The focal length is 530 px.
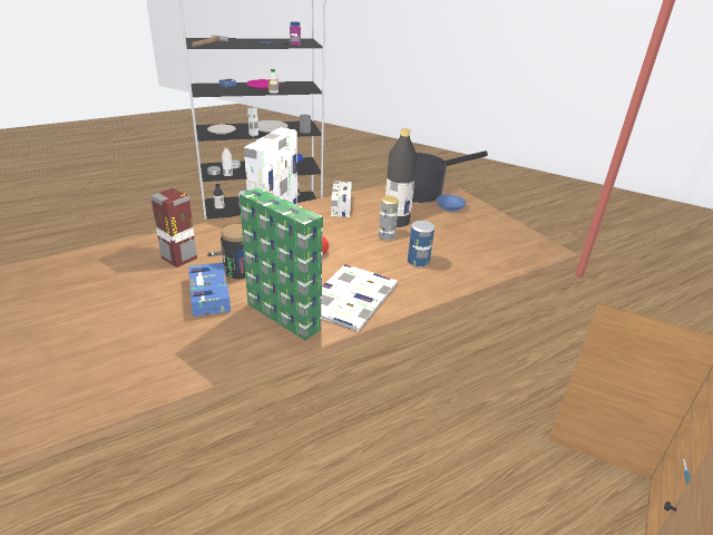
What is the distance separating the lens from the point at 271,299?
1.26 meters

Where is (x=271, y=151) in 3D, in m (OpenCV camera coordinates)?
(-0.244, -0.333, 1.514)

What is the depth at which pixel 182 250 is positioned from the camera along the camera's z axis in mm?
1459

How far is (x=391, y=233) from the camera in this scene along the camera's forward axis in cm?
163.7

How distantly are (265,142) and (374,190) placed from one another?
56.2cm

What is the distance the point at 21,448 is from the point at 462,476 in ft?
4.97

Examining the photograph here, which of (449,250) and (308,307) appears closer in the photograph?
(308,307)

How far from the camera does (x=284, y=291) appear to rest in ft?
3.97

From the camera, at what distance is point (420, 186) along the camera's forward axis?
1.87m

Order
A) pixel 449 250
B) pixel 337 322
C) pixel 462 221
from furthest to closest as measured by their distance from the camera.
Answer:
1. pixel 462 221
2. pixel 449 250
3. pixel 337 322

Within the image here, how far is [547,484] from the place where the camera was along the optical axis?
198.0 cm

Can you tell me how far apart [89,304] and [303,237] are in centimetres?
61.4

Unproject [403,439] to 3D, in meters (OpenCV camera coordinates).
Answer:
(0.190, 0.690, 2.123)

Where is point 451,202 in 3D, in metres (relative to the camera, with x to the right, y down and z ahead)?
(0.342, -0.234, 1.898)

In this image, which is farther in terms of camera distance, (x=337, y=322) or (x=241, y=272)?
(x=241, y=272)

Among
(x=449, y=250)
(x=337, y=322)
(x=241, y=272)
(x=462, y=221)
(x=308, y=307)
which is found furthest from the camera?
(x=462, y=221)

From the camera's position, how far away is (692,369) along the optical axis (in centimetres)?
174.1

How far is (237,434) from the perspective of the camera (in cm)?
210.6

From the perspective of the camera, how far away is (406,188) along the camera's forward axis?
65.51 inches

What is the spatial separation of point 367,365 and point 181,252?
125.3 cm

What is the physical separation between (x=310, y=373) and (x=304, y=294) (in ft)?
4.33

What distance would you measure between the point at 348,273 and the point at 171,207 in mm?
499
